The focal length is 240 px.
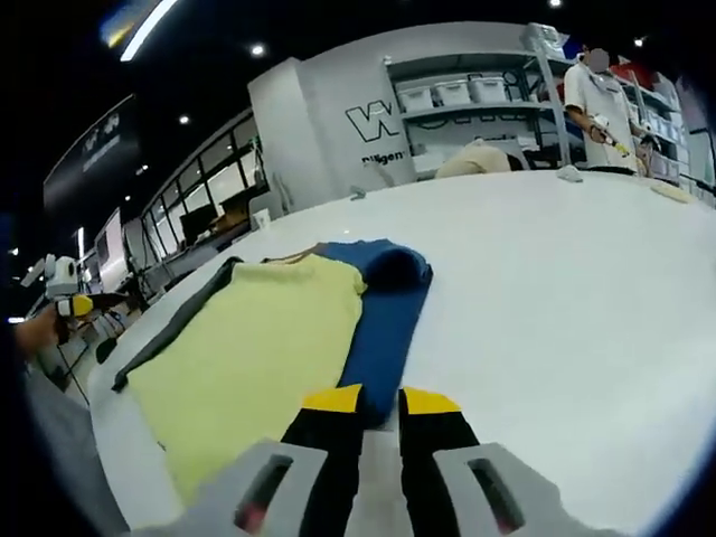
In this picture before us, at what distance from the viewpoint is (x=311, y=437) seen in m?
0.063

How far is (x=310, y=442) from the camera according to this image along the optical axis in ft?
0.201

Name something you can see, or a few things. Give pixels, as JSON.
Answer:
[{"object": "person", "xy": [599, 112]}]

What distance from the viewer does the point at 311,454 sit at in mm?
54

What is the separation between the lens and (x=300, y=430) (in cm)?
6.7

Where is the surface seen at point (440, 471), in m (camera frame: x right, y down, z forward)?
(0.018, 0.050, 0.046)

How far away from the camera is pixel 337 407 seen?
8.1cm

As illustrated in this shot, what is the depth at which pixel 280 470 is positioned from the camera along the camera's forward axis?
4.8cm

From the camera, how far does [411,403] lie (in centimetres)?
8.5

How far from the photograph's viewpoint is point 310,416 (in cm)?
7.5

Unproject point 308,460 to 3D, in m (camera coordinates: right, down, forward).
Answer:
(-0.018, 0.051, 0.051)
